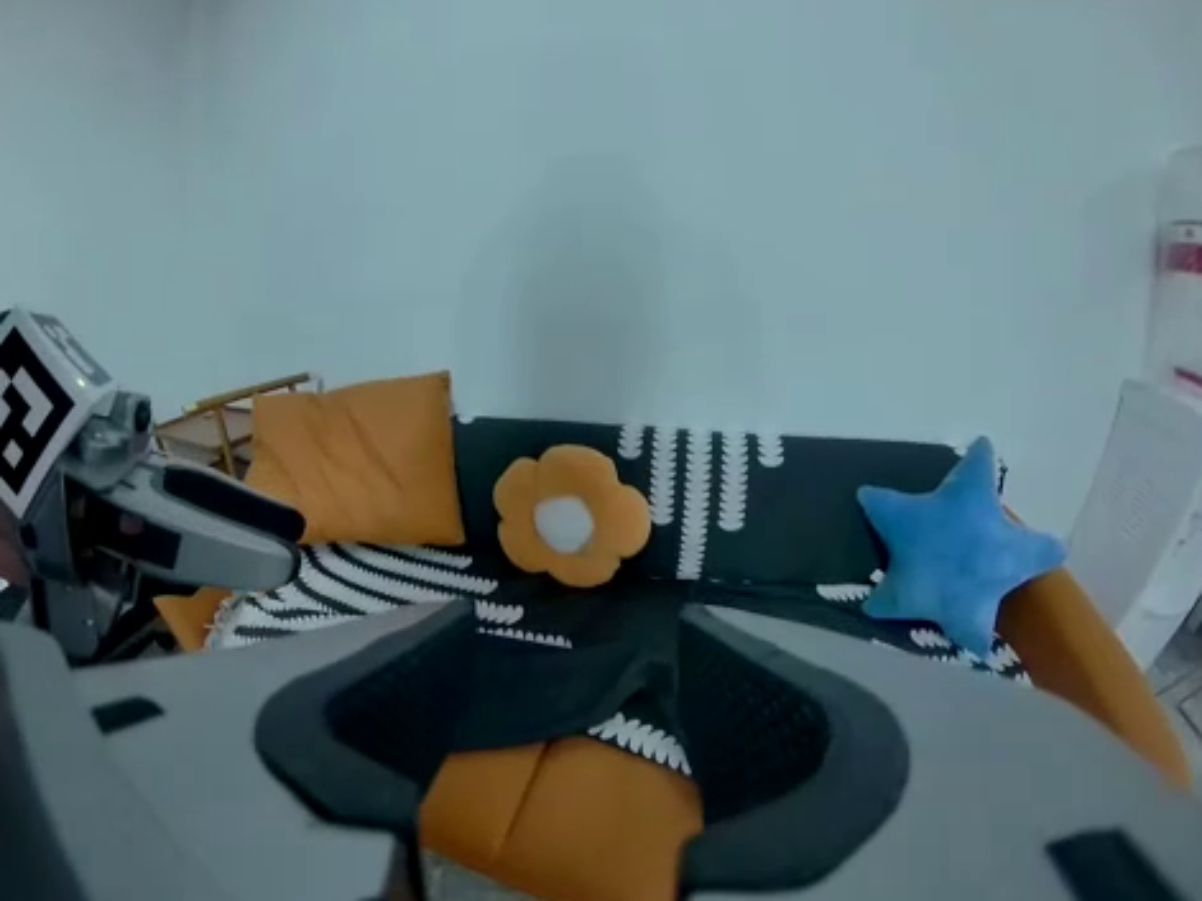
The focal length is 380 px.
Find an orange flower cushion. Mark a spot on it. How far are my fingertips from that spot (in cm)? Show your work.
Where the fingertips would meet: at (559, 616), depth ≈ 10.7 cm
Orange flower cushion: at (572, 519), depth ≈ 71.9 cm
Forward = object depth - fingertip depth = 71.9 - 10.7 = 61.2 cm
Right of the fingertips ≈ -1.3 cm
Down from the fingertips ≈ 10.6 cm
Total distance = sqrt(forward^2 + right^2 + down^2) = sqrt(61.2^2 + (-1.3)^2 + 10.6^2) = 62.1 cm
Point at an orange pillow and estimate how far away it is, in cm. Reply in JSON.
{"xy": [363, 458], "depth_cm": 77.0}
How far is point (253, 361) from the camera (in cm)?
105.9
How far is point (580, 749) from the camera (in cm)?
44.6
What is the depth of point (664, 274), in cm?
65.5
